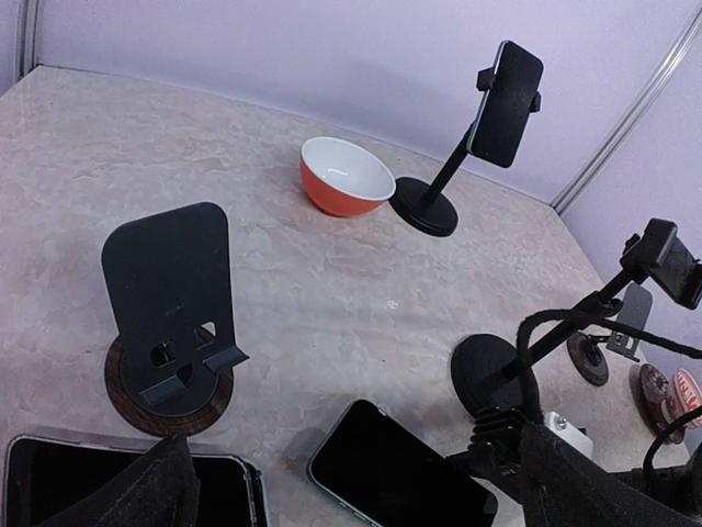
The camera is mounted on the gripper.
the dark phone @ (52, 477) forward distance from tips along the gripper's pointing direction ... 1.7 cm
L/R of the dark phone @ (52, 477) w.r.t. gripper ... left
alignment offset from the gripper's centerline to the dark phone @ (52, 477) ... left 16.7 cm, down 8.3 cm
